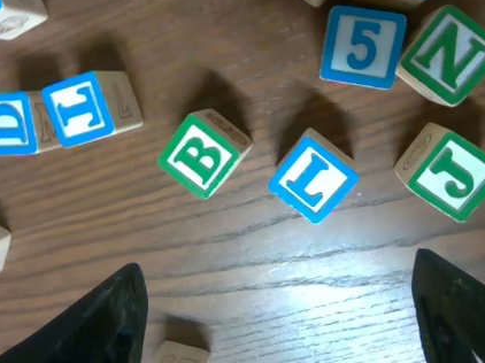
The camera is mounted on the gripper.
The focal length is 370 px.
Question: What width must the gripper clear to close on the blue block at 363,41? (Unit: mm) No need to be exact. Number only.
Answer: 30

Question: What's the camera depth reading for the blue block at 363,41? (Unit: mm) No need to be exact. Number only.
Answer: 150

